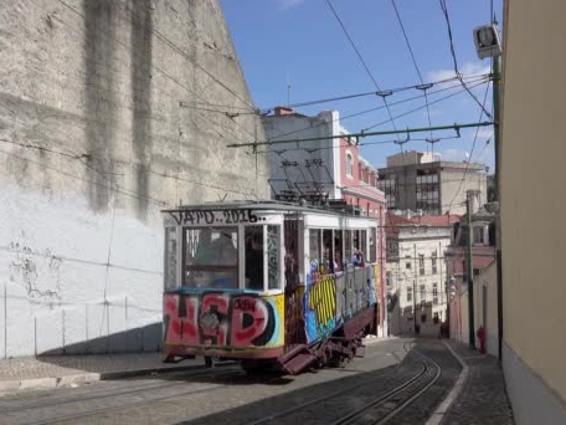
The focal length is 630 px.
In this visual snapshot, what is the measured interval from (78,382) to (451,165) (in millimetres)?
72559

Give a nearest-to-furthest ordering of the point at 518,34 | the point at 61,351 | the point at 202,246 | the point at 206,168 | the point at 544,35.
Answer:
1. the point at 544,35
2. the point at 518,34
3. the point at 202,246
4. the point at 61,351
5. the point at 206,168

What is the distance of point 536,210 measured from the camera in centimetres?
539

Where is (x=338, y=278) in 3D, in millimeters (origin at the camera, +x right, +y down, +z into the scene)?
(1151, 1384, 13091)

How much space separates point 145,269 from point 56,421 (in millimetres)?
9180

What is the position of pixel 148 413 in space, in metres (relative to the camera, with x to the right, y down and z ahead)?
(-1.66, 2.47, 7.73)

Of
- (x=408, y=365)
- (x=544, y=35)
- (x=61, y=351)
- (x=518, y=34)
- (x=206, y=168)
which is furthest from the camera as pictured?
(x=206, y=168)

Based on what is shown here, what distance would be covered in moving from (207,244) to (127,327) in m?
5.50

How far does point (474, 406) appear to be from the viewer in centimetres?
929

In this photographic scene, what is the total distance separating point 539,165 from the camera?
512cm

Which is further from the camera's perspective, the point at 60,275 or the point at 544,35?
the point at 60,275

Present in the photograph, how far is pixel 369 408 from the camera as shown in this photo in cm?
899

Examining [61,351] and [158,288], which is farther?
[158,288]

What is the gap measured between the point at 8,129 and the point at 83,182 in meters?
2.29

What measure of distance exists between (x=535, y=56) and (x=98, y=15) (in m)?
11.5

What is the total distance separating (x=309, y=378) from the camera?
11.9 m

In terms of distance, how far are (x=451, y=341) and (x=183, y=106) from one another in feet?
78.9

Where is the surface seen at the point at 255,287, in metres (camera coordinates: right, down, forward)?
(-0.46, 1.23, 10.28)

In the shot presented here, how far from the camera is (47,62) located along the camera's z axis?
41.4 ft

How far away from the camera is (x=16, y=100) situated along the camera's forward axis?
466 inches

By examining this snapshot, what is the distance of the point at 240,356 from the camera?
10.3 m

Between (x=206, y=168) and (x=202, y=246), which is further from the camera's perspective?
(x=206, y=168)

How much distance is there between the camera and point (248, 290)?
1024 cm
